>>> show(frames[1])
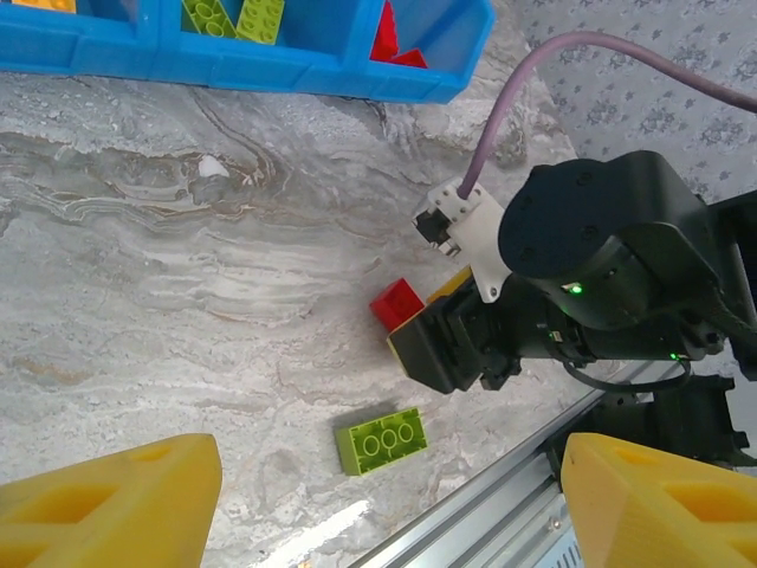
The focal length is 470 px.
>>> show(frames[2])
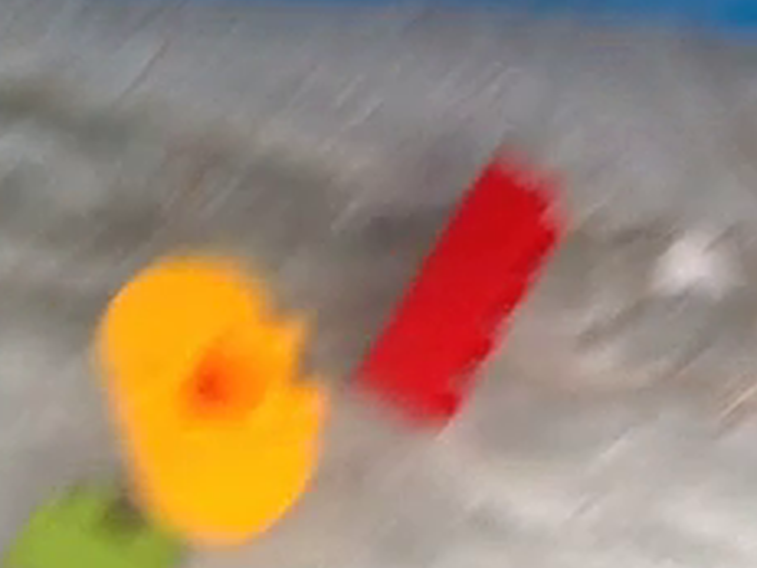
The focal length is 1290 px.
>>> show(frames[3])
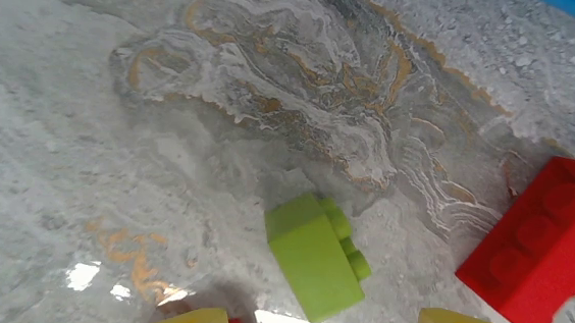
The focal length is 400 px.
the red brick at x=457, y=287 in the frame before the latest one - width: 2.5cm.
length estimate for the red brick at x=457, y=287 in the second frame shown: 6.5cm.
